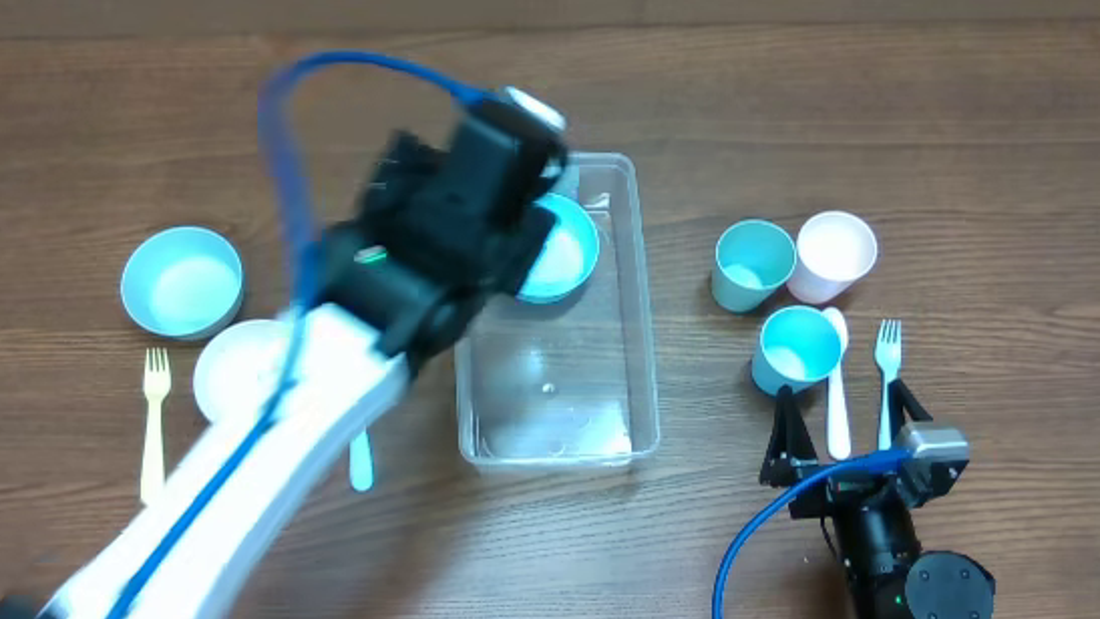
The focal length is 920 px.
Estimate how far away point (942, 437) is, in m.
0.71
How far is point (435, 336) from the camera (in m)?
0.48
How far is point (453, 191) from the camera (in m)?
0.50
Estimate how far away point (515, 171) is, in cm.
51.1
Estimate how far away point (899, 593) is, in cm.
60.4
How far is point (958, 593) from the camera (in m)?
0.59
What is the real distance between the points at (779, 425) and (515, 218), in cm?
33.0
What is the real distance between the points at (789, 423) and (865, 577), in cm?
12.5
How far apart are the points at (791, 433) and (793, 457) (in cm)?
2.4
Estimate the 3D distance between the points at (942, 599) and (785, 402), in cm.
19.2
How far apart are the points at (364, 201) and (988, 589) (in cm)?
49.2
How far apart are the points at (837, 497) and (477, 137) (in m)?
0.39
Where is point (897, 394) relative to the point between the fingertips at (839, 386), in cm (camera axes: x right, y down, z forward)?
4.8, 0.7, 0.0
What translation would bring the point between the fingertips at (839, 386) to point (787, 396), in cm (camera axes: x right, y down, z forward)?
-4.9, 0.7, -2.2
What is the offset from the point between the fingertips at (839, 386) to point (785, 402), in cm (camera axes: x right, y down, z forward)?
-5.1, 1.2, -2.3
